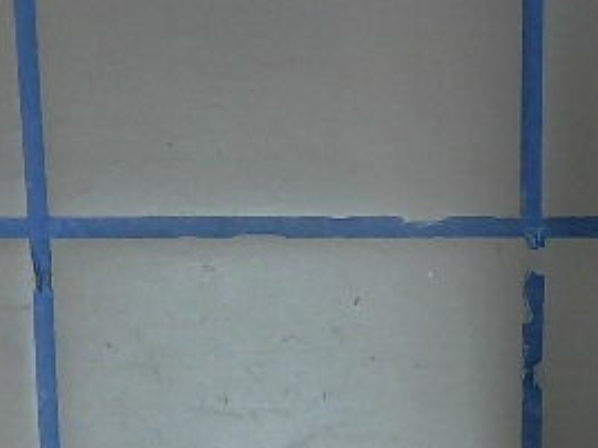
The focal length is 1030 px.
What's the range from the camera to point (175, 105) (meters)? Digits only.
0.504
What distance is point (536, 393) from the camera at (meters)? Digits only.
0.490
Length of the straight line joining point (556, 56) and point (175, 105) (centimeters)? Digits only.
18.0
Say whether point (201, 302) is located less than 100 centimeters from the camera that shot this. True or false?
True
